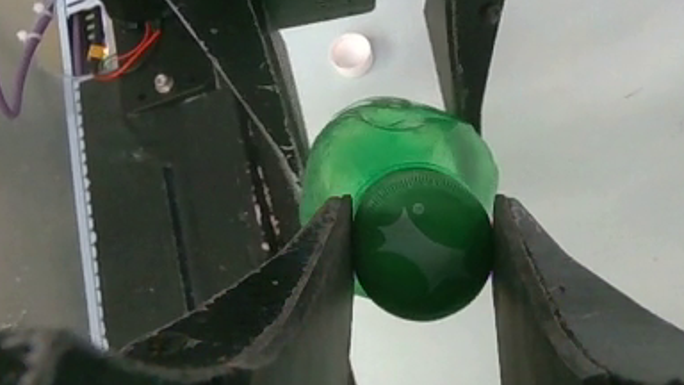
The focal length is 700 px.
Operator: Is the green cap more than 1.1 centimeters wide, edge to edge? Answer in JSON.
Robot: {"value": true}
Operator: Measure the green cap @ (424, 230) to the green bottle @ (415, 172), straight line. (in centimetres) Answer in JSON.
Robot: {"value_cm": 1.4}
